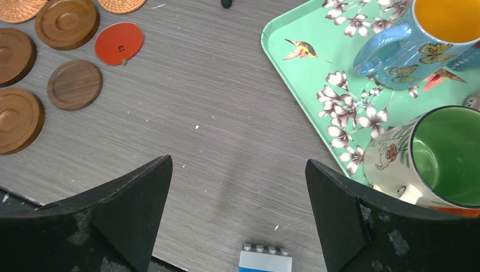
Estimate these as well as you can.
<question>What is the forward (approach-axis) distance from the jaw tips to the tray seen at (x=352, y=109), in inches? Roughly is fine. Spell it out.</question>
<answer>seven inches</answer>
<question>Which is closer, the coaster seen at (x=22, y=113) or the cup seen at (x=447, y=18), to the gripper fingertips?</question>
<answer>the cup</answer>
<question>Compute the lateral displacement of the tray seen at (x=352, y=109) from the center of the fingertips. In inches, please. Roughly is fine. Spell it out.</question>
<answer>seven inches right</answer>
